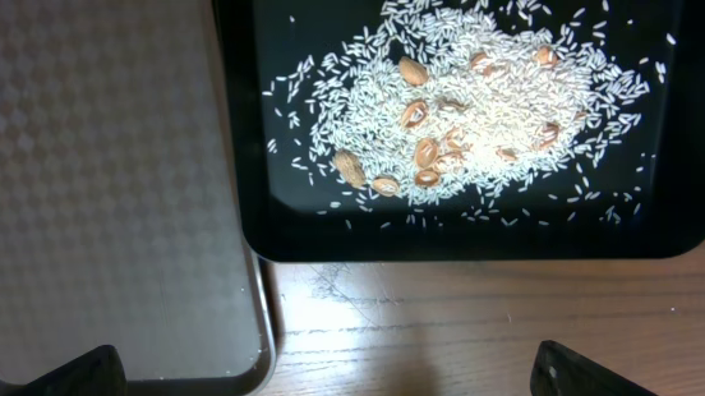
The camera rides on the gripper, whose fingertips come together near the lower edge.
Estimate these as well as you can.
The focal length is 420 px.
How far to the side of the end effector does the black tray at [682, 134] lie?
right: 21.3 centimeters
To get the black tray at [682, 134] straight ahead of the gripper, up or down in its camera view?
up
